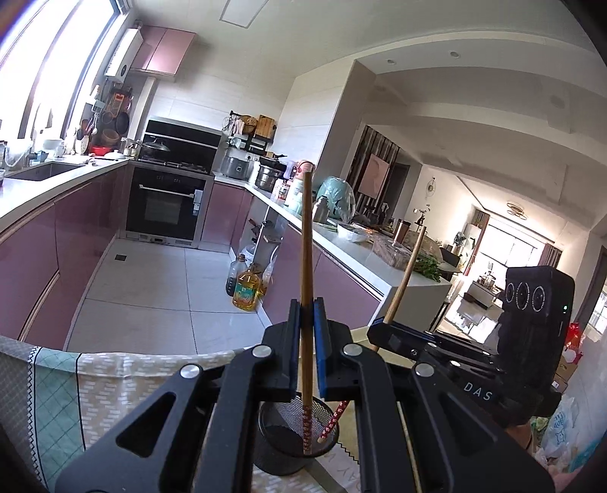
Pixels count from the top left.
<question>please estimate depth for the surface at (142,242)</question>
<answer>1.9 m, roughly.</answer>
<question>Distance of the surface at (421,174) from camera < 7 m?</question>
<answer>yes</answer>
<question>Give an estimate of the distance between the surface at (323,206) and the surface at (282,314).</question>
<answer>approx 0.7 m</answer>
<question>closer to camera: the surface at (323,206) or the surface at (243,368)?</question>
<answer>The surface at (243,368) is nearer.</answer>
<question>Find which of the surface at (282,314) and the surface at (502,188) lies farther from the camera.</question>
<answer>The surface at (502,188) is more distant.</answer>
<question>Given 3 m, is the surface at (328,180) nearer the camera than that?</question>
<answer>yes</answer>
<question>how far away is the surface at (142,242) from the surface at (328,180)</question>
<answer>Somewhere around 1.9 m.</answer>
